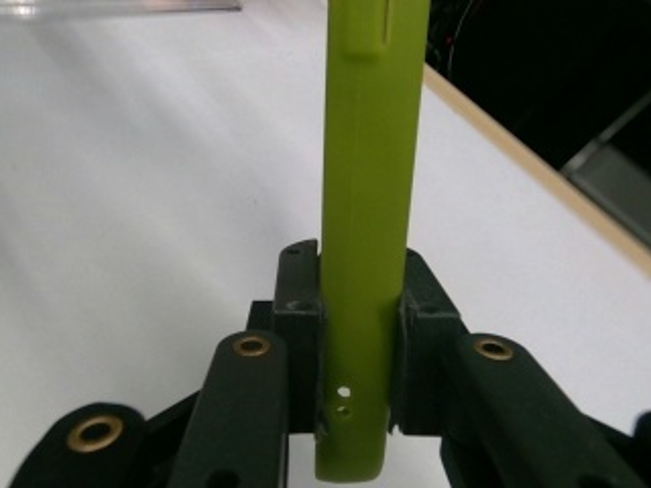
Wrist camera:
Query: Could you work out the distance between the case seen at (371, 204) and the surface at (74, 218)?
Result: Just about 5.7 in.
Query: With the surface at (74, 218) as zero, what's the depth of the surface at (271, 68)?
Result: It's 5.4 in deeper.
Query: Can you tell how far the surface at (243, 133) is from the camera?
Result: The depth is 9.9 in.
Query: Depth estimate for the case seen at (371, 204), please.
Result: About 3.0 in.
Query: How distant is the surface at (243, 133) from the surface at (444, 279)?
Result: Just about 5.6 in.
